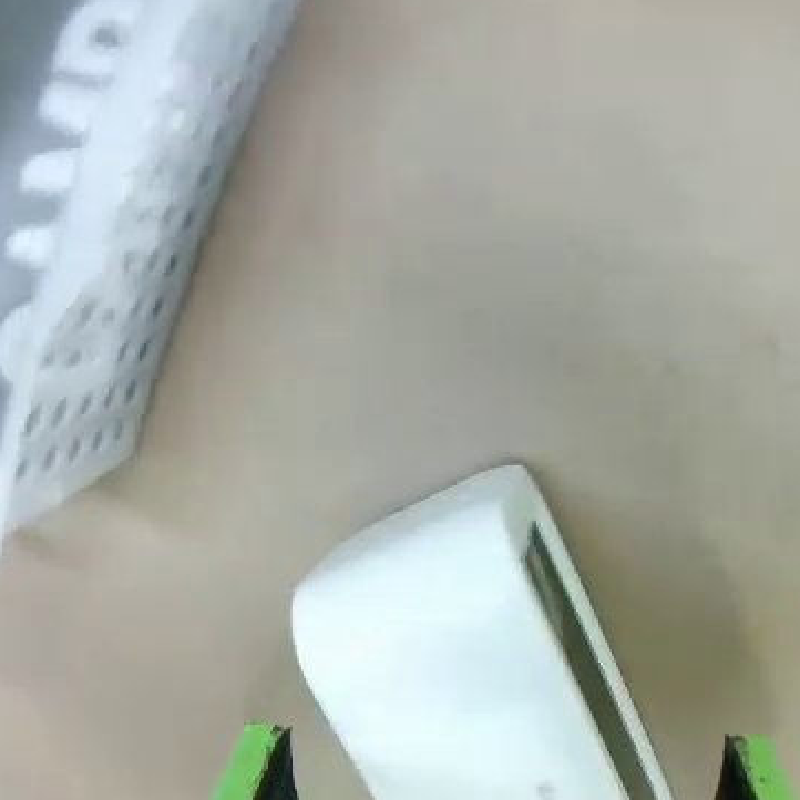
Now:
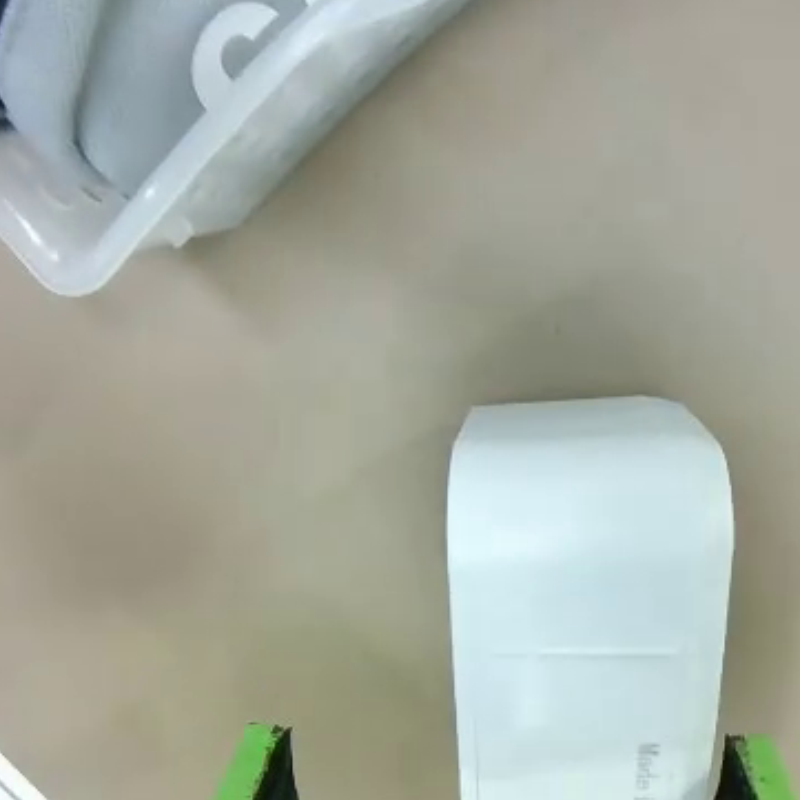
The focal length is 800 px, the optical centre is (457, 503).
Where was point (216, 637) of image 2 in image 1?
hidden
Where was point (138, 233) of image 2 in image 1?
[0, 515]
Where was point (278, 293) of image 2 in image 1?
[180, 497]
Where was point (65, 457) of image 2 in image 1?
[85, 681]
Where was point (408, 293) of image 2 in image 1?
[273, 458]
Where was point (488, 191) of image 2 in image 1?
[298, 349]
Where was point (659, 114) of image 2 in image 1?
[404, 217]
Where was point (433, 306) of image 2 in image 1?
[296, 461]
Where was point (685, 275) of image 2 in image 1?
[486, 345]
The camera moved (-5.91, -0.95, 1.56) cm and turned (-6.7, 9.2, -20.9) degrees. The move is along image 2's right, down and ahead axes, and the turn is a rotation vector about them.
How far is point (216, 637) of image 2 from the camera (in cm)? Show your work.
In image 1: hidden, so can't triangulate
Depth ≈ 21.7 cm
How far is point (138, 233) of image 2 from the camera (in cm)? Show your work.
In image 1: (0, 515)
Lens distortion: too large to triangulate
Depth ≈ 11.3 cm
